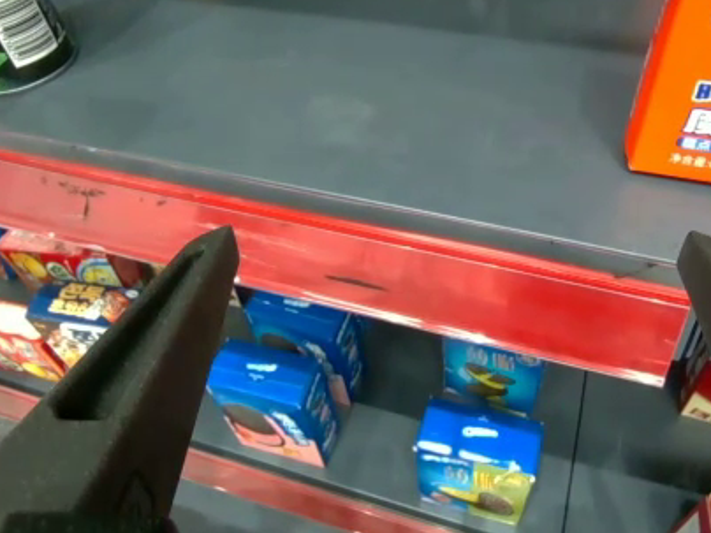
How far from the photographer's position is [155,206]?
0.27 m

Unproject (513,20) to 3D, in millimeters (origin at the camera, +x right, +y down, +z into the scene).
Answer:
(89, -139, 315)

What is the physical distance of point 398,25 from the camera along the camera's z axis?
326 mm

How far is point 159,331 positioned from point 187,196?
0.576 feet

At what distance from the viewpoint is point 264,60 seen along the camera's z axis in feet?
1.03

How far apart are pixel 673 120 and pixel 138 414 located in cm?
20.1

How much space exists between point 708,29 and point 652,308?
3.73 inches

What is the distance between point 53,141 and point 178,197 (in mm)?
78

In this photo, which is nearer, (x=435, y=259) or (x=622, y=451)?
(x=435, y=259)

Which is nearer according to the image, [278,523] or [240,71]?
[240,71]

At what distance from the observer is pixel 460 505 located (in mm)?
538

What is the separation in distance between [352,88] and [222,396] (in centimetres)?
35.3

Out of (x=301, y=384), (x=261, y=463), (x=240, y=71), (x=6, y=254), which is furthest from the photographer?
(x=6, y=254)

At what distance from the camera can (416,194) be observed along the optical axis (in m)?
0.23

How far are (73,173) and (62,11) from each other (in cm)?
16.8

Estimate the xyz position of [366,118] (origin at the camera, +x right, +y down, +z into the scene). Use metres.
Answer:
(0.006, -0.069, 0.270)

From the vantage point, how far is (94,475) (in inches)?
2.73

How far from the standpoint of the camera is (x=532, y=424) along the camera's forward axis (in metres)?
0.46

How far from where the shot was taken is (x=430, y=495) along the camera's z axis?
0.54 meters

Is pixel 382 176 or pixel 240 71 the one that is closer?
pixel 382 176

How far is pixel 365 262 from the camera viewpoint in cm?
23.7

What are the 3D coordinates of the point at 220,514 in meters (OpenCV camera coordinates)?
(-0.146, 0.274, 0.654)

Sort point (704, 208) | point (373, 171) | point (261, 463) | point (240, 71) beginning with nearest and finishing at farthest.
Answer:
point (704, 208), point (373, 171), point (240, 71), point (261, 463)
